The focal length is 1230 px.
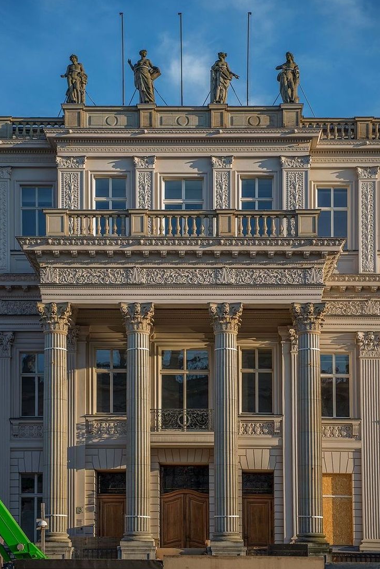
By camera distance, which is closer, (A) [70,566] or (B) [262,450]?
(A) [70,566]

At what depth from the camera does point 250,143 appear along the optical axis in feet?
137

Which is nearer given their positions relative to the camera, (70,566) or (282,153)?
(70,566)

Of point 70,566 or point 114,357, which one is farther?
point 114,357

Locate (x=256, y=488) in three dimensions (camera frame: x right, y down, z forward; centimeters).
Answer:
(222, 684, 4146)

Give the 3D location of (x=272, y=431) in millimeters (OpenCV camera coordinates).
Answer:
(2755, 4918, 41310)

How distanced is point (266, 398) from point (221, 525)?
6234mm

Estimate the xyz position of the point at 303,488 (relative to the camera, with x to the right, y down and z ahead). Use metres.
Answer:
(3.44, 6.18, 37.34)

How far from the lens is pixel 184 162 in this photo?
42034 millimetres

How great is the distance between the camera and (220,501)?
37.3 m

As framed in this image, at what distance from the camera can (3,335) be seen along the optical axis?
42.2 metres

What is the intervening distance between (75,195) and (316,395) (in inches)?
422

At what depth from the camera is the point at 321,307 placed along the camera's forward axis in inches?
1503

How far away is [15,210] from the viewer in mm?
42969

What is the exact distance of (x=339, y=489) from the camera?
41.3m

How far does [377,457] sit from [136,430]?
28.7 ft

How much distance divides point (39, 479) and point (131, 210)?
9.94m

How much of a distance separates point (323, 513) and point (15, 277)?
1302 centimetres

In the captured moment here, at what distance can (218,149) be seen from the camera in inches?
1650

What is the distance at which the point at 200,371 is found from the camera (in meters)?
42.3

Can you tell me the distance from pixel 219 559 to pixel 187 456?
11349mm
